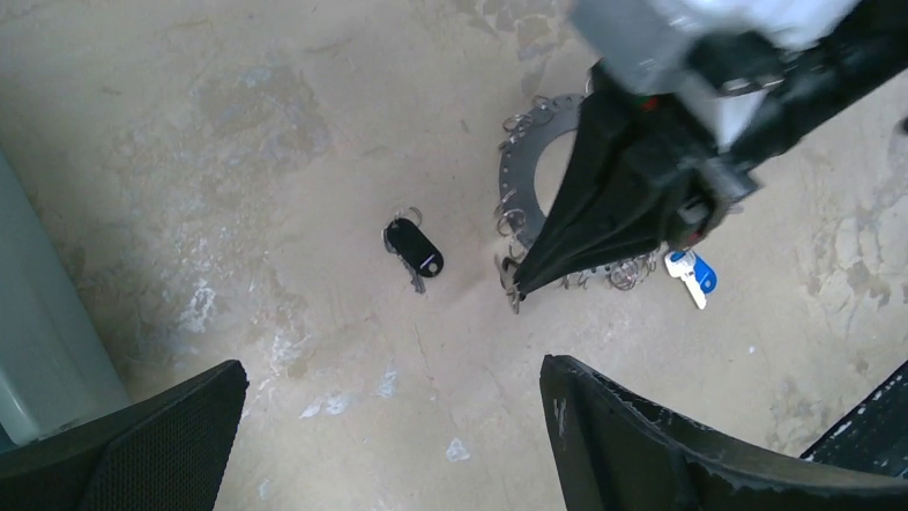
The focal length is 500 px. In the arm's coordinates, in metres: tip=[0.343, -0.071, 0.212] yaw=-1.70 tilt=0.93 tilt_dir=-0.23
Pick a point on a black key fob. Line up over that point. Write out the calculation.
Black key fob: pixel (406, 239)
Spot straight below the gripper: (372, 338)
Gap right in the picture: about 0.022 m
Gap up in the picture: about 0.068 m
Picture right, in the arm's axes = (cos(yaw), sin(yaw)) = (cos(-1.70), sin(-1.70)) = (-0.129, -0.992)
Picture up, in the arm's axes = (-sin(yaw), cos(yaw)) = (0.992, -0.129)
Move = gap right * picture right + gap up * picture up = 0.022 * (-0.129, -0.992) + 0.068 * (0.992, -0.129) = (0.065, -0.031) m
New position = tip + move = (0.343, -0.071) + (0.065, -0.031) = (0.408, -0.102) m
Length of the move = sqrt(0.065^2 + (-0.031)^2) = 0.072 m
Lined up before moving (within 0.02 m)? 0.072 >= 0.02, so no
